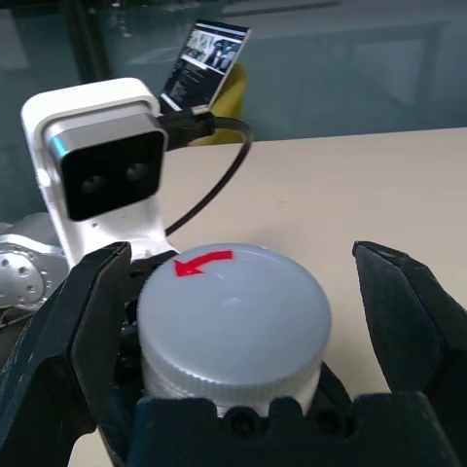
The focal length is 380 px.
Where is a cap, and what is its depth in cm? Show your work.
Location: (232, 315)
Endpoints: (139, 329), (330, 329)
Span in the image = 330 - 139 = 191 px
Actual span ≈ 4.8 cm
Distance = focal length * actual span / span in the image = 380 * 4.8 / 191 = 9.5 cm
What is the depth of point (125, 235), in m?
0.192
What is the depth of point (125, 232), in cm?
19.1
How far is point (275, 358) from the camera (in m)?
0.089
